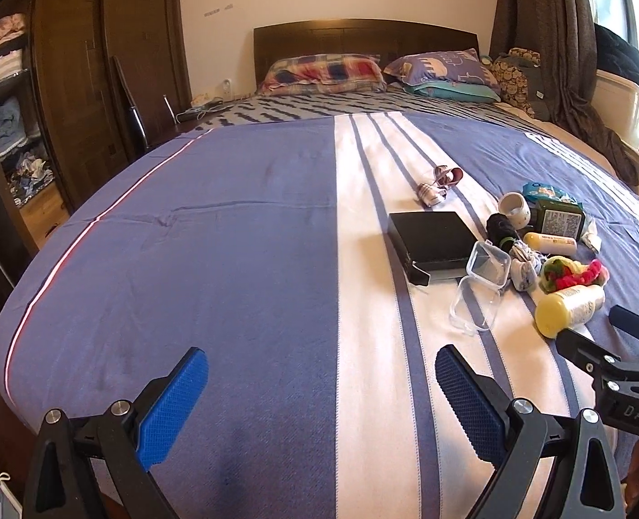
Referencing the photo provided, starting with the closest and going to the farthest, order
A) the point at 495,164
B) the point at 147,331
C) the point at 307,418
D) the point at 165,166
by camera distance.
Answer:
the point at 307,418 < the point at 147,331 < the point at 495,164 < the point at 165,166

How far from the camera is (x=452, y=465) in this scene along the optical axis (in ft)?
0.338

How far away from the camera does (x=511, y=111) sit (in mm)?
1082

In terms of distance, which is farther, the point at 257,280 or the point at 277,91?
the point at 277,91

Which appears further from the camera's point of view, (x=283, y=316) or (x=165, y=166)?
(x=165, y=166)

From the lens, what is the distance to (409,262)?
203 mm

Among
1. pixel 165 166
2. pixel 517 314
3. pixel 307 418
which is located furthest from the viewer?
pixel 165 166

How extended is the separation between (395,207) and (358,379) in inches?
8.10

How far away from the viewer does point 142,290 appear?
0.748 ft

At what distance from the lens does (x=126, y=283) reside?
237mm

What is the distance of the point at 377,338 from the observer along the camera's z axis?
0.566 ft

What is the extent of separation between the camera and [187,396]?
0.087 m

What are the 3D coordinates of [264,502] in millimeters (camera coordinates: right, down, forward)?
(-29, 124, 100)

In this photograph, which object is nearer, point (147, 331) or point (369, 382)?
point (369, 382)

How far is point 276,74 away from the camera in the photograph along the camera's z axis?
1252 millimetres

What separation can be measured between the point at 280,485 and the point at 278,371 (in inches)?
2.81

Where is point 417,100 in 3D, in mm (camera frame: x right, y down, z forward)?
(425, -701, 1028)

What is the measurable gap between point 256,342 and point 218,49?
2111 millimetres

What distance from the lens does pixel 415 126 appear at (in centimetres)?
60.5

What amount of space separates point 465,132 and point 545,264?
0.538 m

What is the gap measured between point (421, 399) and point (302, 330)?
0.090 m

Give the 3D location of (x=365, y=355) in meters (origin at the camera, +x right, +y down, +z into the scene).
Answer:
(0.028, 0.059, 0.163)

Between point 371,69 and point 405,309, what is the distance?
56.47 inches
